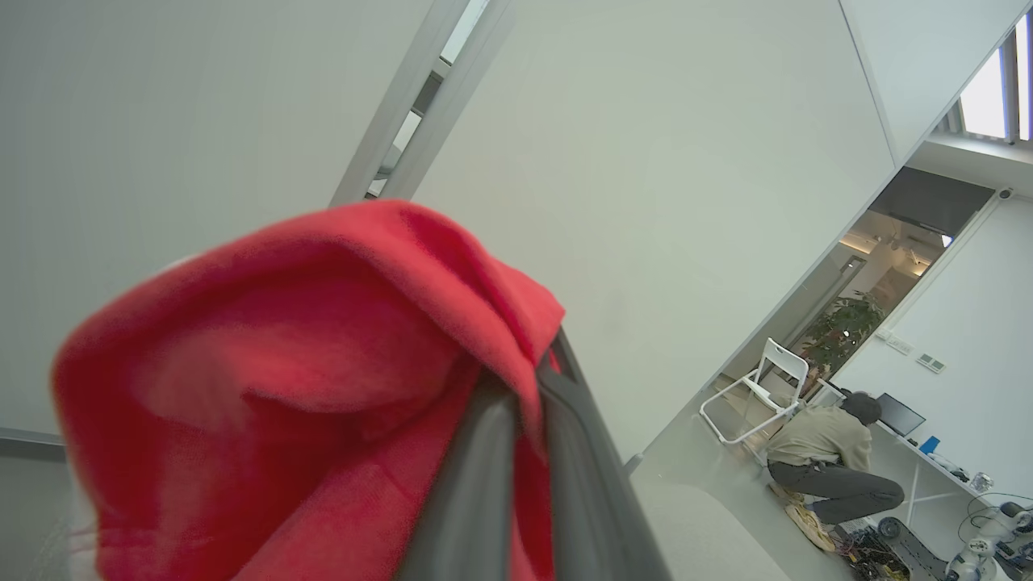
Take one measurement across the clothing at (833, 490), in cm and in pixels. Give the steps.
Actual span ≈ 32.6 cm
Endpoints: (825, 523), (840, 465)
Span in pixels = √((840 − 825)² + (523 − 465)²) = 60 px
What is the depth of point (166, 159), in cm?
42.0
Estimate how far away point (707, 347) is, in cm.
103.4
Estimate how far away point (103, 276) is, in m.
0.451
